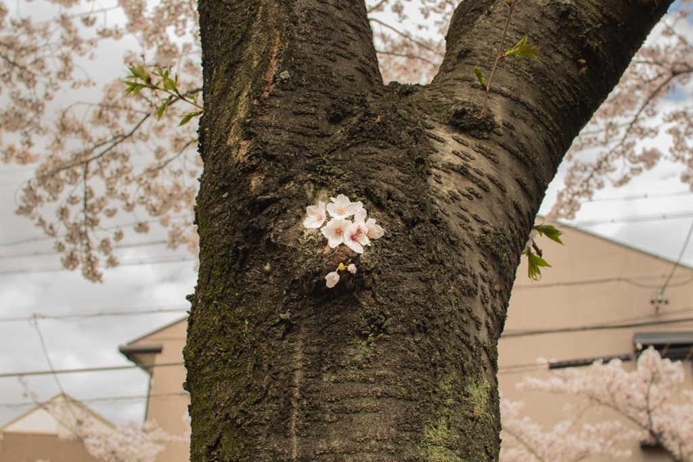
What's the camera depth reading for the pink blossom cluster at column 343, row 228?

53.4cm

